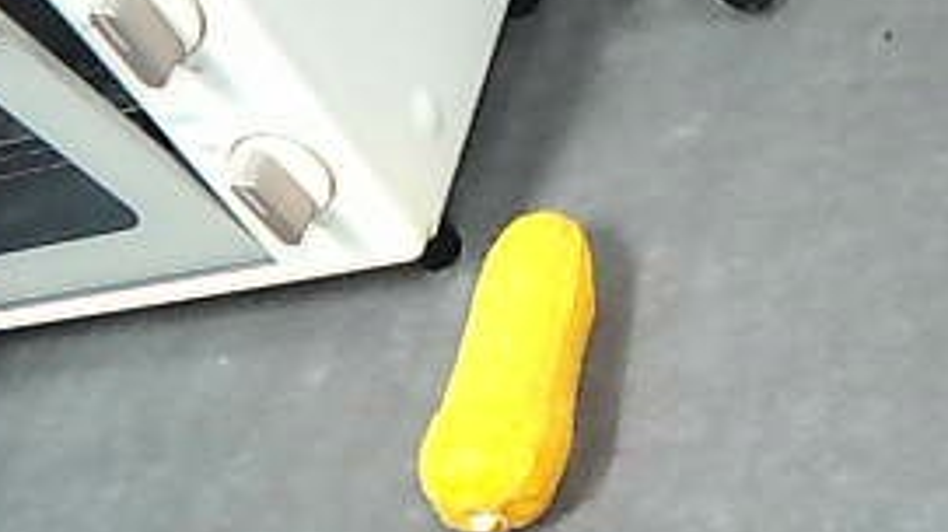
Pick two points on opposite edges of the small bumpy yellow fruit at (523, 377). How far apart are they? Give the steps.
Actual size ≈ 4.1 cm
Edges: (460, 355), (576, 395)
Apparent size = √((576 − 460)² + (395 − 355)²) = 123 px
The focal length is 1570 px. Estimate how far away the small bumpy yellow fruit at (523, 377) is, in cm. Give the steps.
Depth = focal length × actual size / apparent size = 1570 × 4.1 / 123 = 52.3 cm
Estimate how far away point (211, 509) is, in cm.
58.5
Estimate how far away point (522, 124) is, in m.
0.632
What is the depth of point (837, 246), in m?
0.523
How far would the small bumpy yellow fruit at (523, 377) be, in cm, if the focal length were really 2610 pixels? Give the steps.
Depth = focal length × actual size / apparent size = 2610 × 4.1 / 123 = 87.0 cm
